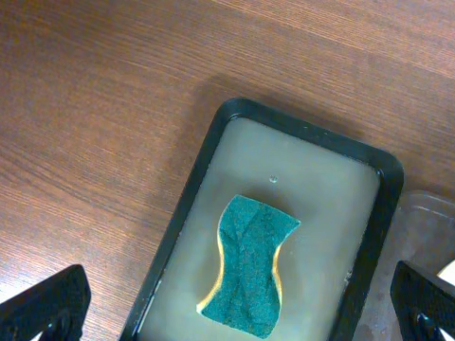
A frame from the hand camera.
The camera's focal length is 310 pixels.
Q1. Which way does the green-and-yellow sponge at (243, 301) have to go in the picture to reach the narrow dark tray at (236, 108)? Up or down? Return JSON.
A1. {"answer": "up"}

Q2. Moving forward 0.09 metres, would the gripper's fingertips go farther than the green-and-yellow sponge at (243, 301)? Return JSON.
A2. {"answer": false}

